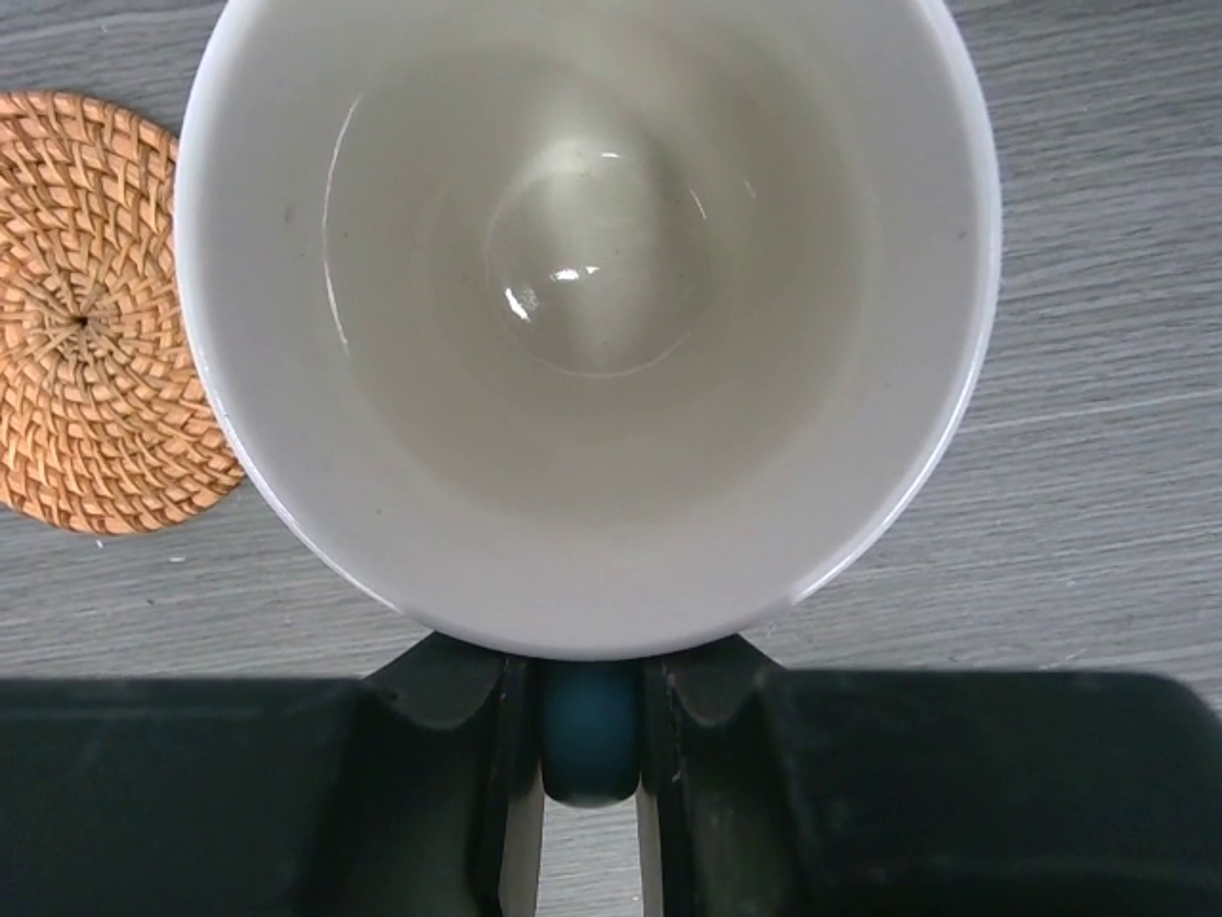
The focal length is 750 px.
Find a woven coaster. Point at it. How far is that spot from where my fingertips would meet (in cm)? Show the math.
Where the fingertips would meet: at (589, 557), depth ≈ 14.9 cm
Woven coaster: at (111, 444), depth ≈ 19.1 cm
Ahead = object depth − fingertip depth = 19.1 − 14.9 = 4.2 cm
Right of the fingertips ≈ -12.3 cm
Down from the fingertips ≈ -2.4 cm
Total distance = √(ahead² + right² + down²) = √(4.2² + (-12.3)² + (-2.4)²) = 13.2 cm
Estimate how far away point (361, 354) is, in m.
0.109
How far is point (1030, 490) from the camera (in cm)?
19.4
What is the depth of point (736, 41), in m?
0.100
